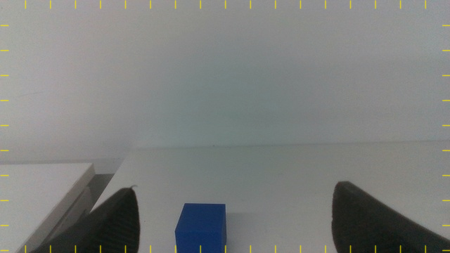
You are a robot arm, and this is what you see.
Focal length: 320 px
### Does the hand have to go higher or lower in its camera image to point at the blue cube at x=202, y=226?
down

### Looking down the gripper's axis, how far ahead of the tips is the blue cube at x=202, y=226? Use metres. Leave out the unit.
0.177

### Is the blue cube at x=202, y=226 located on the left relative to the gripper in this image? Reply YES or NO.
YES

